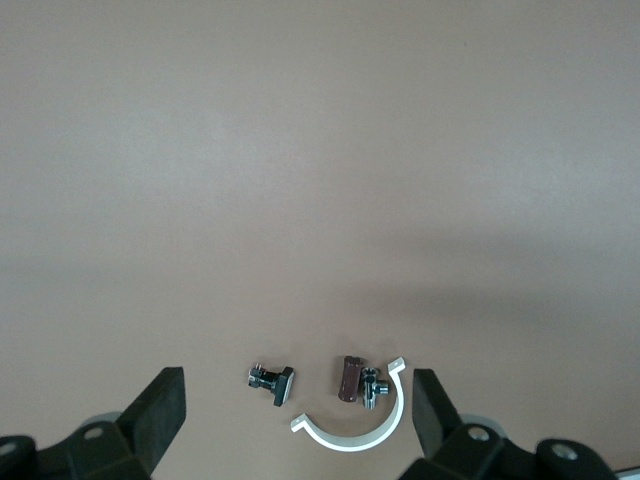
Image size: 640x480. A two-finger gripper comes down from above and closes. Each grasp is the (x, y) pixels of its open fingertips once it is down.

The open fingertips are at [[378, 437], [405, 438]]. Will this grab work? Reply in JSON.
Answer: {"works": false, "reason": "finger_hits_object"}

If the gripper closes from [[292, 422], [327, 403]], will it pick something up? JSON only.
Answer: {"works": false, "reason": "off_balance"}

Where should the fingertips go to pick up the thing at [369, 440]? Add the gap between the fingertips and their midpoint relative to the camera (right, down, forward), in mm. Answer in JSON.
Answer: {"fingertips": [[366, 420], [386, 445]], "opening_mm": 51, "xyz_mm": [82, 290, 594]}

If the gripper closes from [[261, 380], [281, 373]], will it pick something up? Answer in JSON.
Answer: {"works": false, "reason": "too_narrow"}

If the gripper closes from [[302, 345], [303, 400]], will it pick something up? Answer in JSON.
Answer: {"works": false, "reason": "misses"}

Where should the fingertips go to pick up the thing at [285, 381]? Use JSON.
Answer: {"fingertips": [[270, 403], [271, 366]]}

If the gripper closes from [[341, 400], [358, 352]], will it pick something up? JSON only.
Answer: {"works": true}

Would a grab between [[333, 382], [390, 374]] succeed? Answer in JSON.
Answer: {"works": false, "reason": "blocked"}

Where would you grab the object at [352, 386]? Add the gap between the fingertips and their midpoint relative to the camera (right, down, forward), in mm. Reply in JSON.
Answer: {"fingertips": [[349, 353], [360, 408]], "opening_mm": 90, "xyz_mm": [48, 207, 583]}

